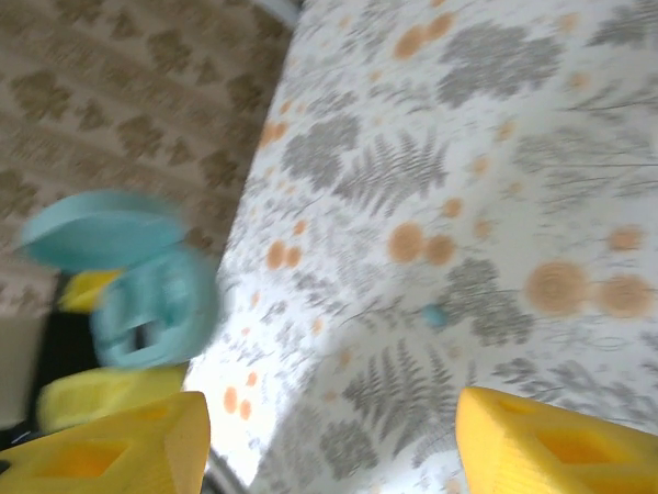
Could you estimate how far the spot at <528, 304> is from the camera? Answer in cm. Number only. 31.6
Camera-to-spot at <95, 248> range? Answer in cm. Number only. 14.9
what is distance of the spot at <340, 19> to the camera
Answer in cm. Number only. 61.1
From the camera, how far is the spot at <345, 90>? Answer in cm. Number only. 55.6
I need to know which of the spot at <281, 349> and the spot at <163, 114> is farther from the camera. spot at <163, 114>
